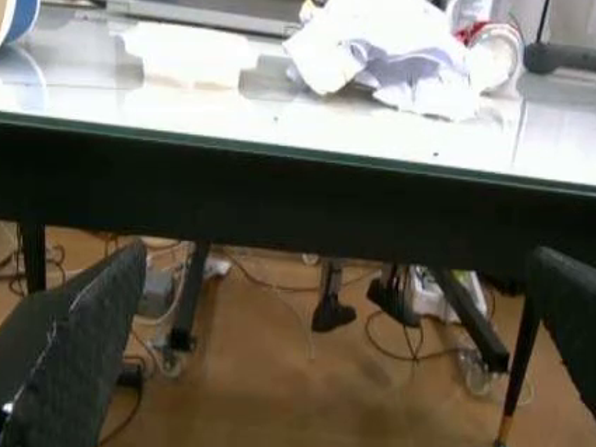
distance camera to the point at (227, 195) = 9.0 inches
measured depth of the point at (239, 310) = 66.2 inches
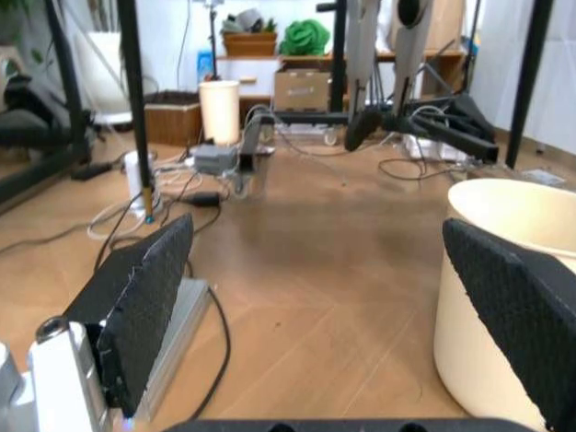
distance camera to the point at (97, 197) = 47.8 inches
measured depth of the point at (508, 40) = 71.4 inches
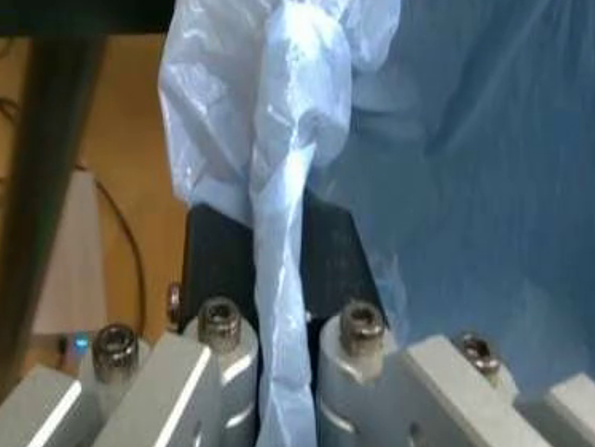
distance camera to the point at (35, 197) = 13.7 inches
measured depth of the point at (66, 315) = 32.8 inches
